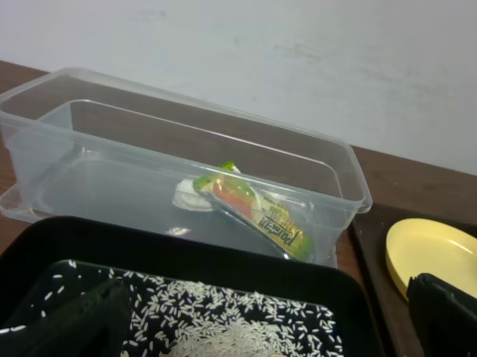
Operator: Could you tell me how far to the left or right the plate near (430,248) is from the fingers, in cm?
Robot: 20.8 cm to the right.
Operator: Tell me whether the jaws would still fall short of the plate near (430,248) once pushed 10 cm along their axis.
Robot: Yep.
